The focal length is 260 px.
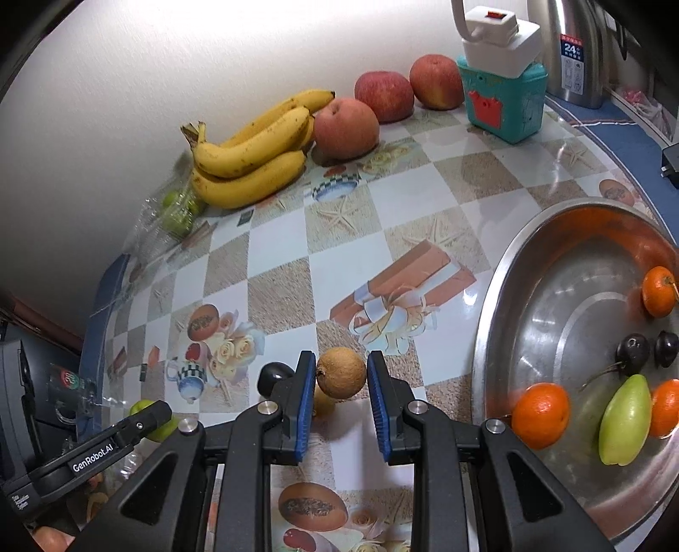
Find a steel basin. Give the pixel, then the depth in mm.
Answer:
(501,297), 119 mm

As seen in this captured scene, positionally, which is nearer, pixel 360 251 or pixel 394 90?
pixel 360 251

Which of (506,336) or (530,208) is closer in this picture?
(506,336)

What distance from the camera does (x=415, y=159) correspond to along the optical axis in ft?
0.738

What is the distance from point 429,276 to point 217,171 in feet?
0.882

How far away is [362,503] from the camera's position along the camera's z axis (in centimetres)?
12.4

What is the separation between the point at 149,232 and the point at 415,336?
395 mm

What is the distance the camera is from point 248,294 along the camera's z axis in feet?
0.766

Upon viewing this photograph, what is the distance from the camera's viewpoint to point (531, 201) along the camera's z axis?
160mm

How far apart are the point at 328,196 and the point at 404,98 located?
16.2cm

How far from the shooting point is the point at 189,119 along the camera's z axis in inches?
11.76

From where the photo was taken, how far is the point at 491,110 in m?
0.177

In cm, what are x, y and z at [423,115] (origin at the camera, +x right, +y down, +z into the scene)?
(10.8, -22.3, 26.1)

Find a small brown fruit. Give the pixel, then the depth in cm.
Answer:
(340, 372), 11.5 cm

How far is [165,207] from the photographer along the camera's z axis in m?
0.379

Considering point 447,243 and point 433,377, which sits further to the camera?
point 447,243

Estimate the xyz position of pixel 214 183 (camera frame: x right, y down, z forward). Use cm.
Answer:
(-16.1, -14.1, 29.0)

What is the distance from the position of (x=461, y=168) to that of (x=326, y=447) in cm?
25.3

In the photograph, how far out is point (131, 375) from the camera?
270 millimetres
